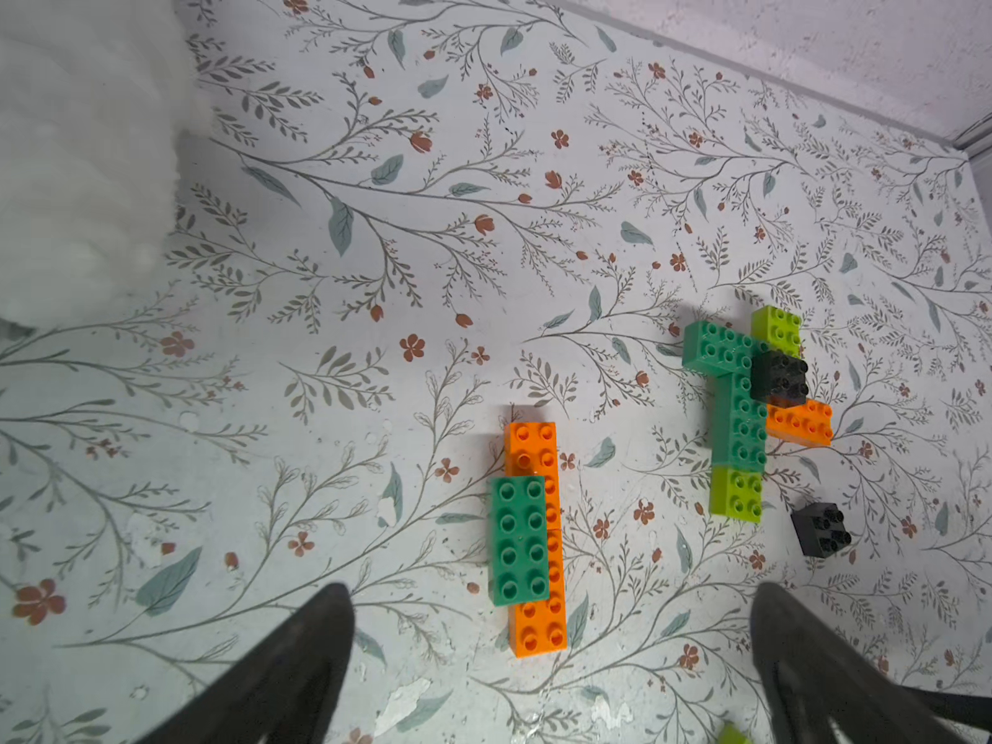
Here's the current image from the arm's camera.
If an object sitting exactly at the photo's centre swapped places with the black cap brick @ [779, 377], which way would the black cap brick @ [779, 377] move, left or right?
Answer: Left.
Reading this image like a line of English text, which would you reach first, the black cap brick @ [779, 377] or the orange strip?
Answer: The orange strip.
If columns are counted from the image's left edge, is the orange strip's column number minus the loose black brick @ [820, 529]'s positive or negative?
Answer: Negative.
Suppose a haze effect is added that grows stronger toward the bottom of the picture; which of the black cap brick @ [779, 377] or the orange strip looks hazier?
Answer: The orange strip.
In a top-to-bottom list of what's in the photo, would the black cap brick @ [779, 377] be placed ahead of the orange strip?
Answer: Yes.
